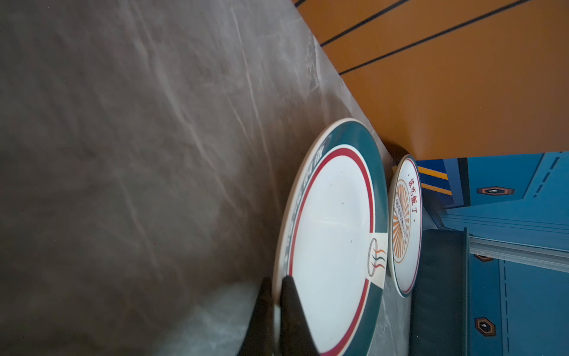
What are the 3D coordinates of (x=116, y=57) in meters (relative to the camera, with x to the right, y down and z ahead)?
(-0.054, -0.037, 0.066)

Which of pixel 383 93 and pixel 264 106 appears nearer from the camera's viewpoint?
pixel 264 106

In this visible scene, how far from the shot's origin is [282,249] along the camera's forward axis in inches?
3.38

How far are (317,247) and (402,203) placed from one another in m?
0.233

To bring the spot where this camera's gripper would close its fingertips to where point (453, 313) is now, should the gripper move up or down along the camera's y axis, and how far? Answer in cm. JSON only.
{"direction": "down", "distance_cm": 15.4}

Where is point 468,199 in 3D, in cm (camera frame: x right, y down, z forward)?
(38.2, 4.6, 39.8)

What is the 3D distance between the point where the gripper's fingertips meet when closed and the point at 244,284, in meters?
0.018

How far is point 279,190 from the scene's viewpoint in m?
0.119

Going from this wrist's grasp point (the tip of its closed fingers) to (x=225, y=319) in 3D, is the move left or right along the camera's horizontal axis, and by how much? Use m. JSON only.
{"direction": "left", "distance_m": 0.024}

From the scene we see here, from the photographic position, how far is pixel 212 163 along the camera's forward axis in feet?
0.293

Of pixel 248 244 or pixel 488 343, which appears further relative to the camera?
pixel 488 343

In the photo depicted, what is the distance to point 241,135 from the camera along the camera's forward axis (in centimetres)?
10.1

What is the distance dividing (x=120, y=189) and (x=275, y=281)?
0.065 metres

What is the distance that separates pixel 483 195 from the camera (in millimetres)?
362

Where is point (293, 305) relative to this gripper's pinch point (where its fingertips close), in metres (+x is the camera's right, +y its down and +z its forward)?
(0.007, -0.006, -0.022)

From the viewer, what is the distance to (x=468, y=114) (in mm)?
205

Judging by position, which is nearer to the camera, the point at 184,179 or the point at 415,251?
the point at 184,179

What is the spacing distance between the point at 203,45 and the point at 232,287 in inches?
4.12

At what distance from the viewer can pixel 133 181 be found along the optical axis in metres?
0.069

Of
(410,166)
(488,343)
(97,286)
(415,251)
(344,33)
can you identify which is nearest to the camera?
(97,286)

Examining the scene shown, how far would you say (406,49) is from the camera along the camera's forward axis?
0.523 feet

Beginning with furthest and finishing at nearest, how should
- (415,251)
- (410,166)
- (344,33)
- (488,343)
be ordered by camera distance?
1. (488,343)
2. (415,251)
3. (410,166)
4. (344,33)

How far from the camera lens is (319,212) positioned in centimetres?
14.0

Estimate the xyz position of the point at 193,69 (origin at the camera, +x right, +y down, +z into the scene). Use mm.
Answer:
(-35, -41, 84)

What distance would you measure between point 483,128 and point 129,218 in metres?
0.320

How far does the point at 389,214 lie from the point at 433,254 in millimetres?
227

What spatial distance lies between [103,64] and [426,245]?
1.579ft
